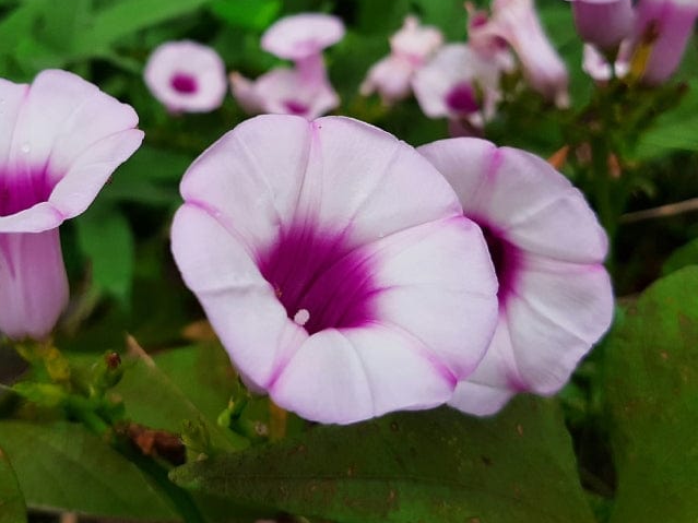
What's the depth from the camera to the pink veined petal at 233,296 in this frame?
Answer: 16.4 centimetres
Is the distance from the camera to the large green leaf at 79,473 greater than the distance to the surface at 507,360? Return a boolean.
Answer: true
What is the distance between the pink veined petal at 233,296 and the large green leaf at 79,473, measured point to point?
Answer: 9.0 centimetres
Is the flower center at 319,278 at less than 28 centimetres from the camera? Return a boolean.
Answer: true
